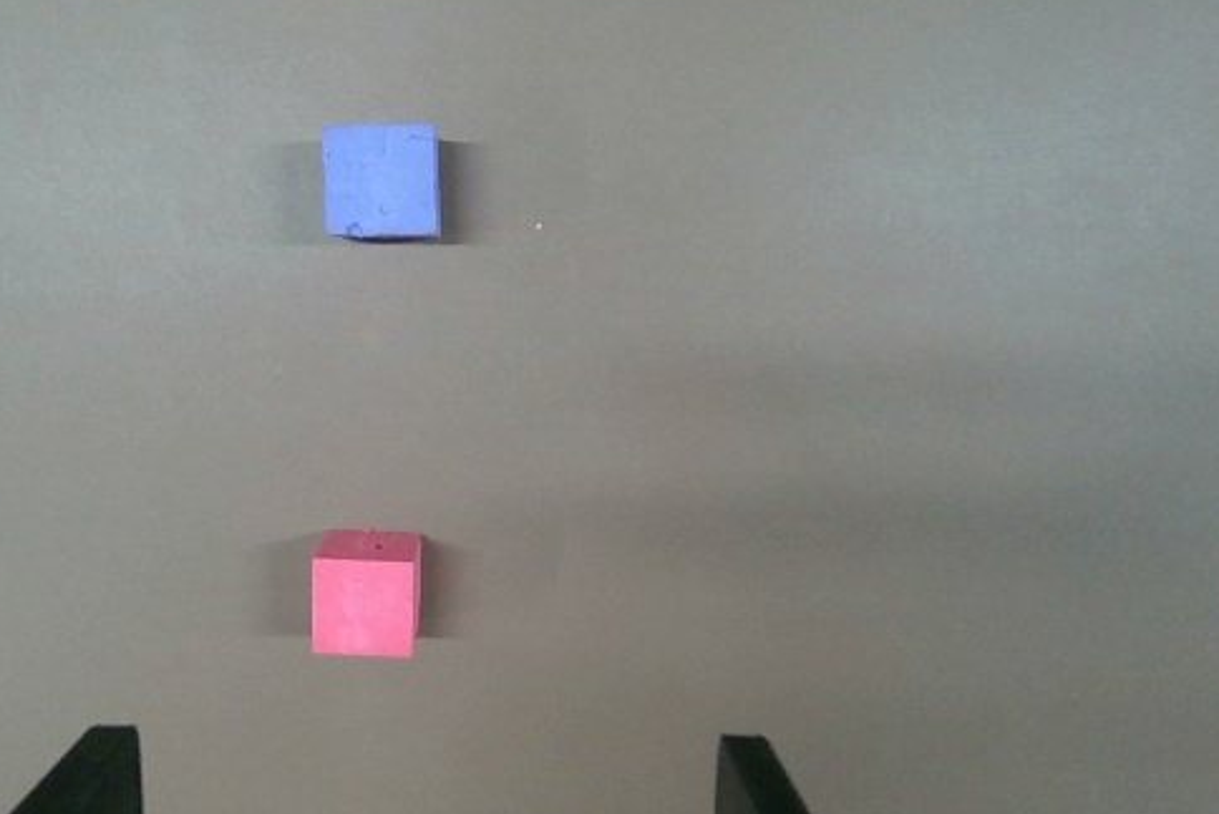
What's the depth to the pinkish-red cube @ (366,593)? No need to be exact. Reply in plain English.
=> The depth of the pinkish-red cube @ (366,593) is 57 cm.
Check whether the width of the pinkish-red cube @ (366,593) is under 4 cm. Yes or no?
=> No.
Quick check: the purple-blue cube @ (379,182) wider than 3 cm? Yes or no?
=> Yes.
Estimate the camera's range to the purple-blue cube @ (379,182). No need to be exact. Reply in plain English.
=> From where the picture was taken, the purple-blue cube @ (379,182) is about 53 cm away.
